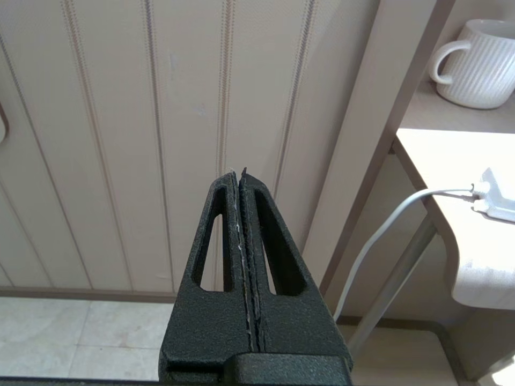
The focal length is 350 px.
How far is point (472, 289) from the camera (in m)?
0.293
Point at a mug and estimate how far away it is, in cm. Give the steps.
Location: (495, 49)
Edges: (453, 102), (505, 22)
Size in the image = √((505 − 453)² + (102 − 22)²) = 95 px
Actual size ≈ 11.6 cm
Depth = focal length × actual size / size in the image = 350 × 11.6 / 95 = 42.7 cm
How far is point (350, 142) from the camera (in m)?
0.524
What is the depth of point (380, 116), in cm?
41.5
